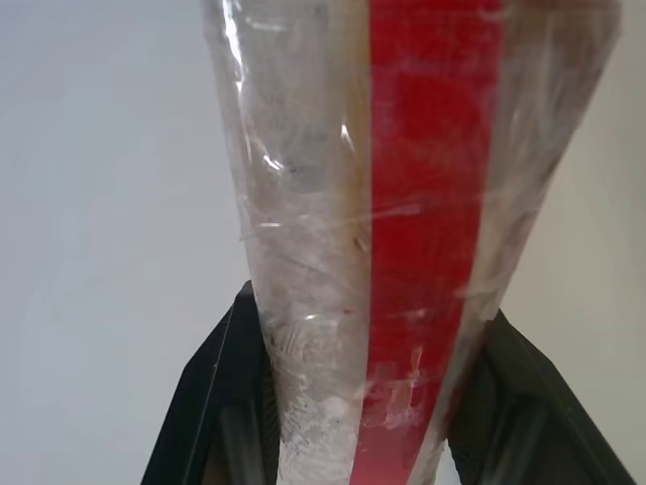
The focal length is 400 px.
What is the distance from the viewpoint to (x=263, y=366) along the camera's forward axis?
6.6 cm

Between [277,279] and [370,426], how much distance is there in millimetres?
31

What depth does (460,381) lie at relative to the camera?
6.7cm

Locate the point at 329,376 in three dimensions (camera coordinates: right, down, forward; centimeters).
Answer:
(0.1, 2.1, 6.5)

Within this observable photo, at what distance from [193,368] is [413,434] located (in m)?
0.040

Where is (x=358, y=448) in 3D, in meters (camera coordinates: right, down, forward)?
(0.007, 0.037, 0.072)

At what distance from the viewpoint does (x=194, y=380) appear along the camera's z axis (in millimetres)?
63

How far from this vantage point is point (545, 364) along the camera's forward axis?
0.065 m

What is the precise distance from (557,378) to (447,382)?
1.8 centimetres

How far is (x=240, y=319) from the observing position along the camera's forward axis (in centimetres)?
7.1

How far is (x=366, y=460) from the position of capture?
0.074 metres

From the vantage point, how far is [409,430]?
7.0cm

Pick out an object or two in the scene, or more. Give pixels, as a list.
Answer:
- red label strip (430,203)

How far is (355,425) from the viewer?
0.227ft

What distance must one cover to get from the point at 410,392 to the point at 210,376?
0.032 m
